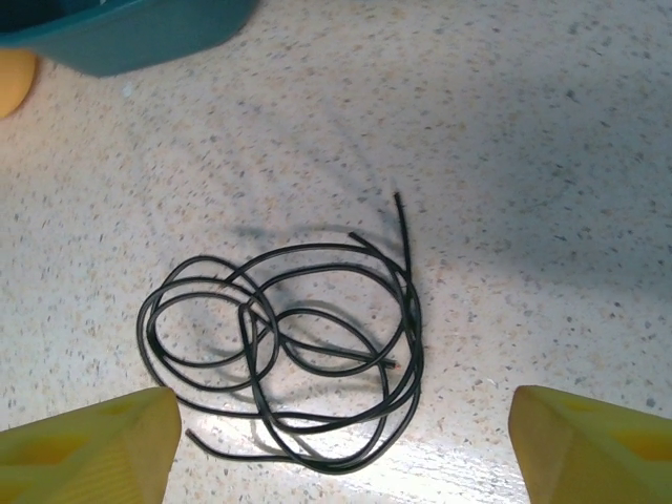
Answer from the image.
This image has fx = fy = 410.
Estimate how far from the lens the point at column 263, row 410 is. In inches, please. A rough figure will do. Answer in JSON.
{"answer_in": 8}
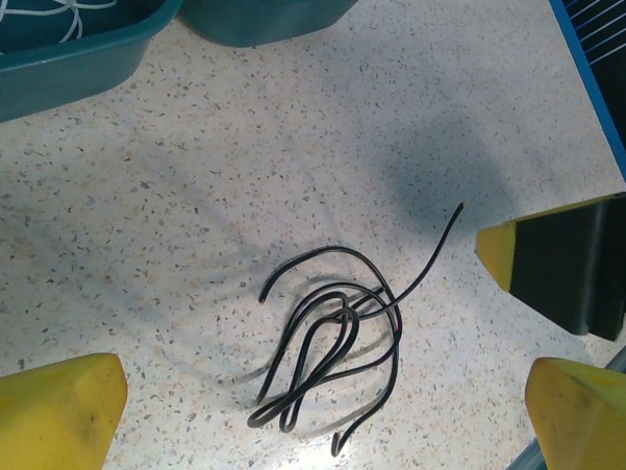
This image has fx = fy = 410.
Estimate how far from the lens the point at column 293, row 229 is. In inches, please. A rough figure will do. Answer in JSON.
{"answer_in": 10}
